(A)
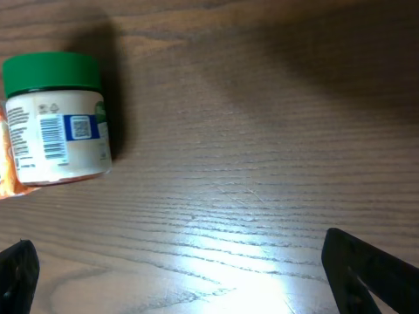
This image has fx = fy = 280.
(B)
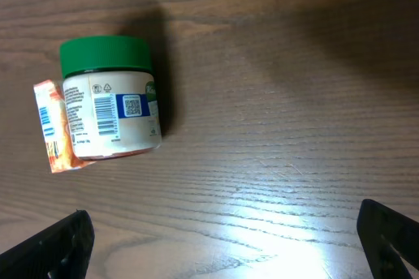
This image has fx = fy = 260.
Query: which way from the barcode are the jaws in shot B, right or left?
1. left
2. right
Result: 2.
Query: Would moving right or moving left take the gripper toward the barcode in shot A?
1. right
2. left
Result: 2.
